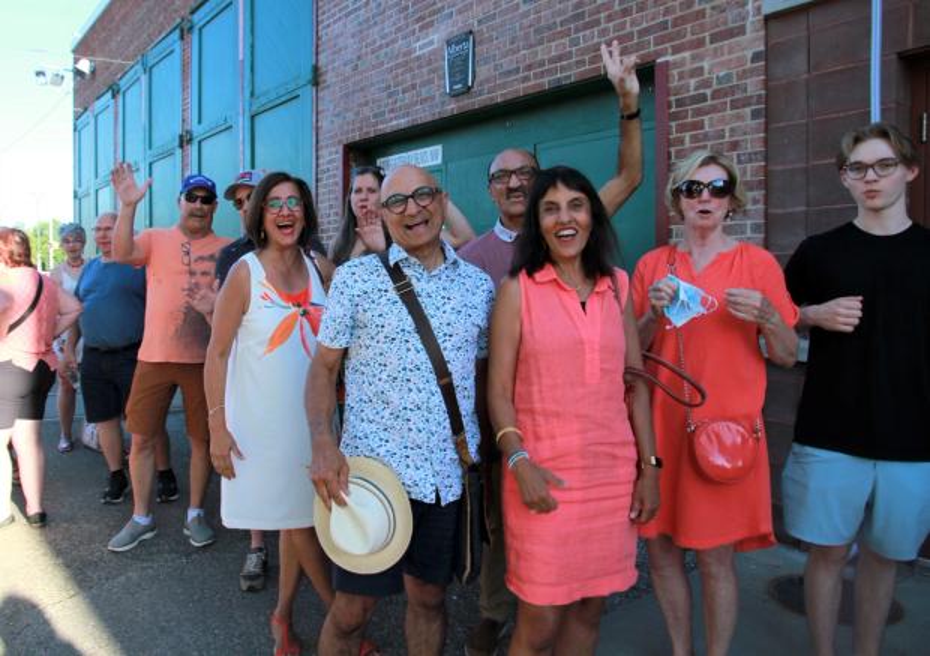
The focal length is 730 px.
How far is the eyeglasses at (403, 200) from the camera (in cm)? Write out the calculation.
Opposite edges: (381, 207), (442, 191)
True size ≈ 19.7 cm
Apparent size = √((442 - 381)² + (207 - 191)²) = 63 px
Distance from the camera = focal length × true size / apparent size = 730 × 19.7 / 63 = 228.3 cm
